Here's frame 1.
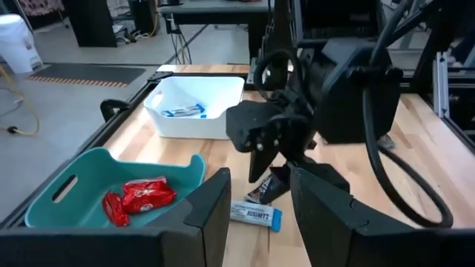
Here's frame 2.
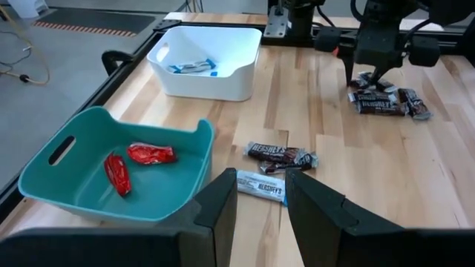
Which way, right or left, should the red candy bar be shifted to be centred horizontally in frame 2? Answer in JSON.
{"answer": "right"}
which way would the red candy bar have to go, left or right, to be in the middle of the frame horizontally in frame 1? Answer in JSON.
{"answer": "right"}
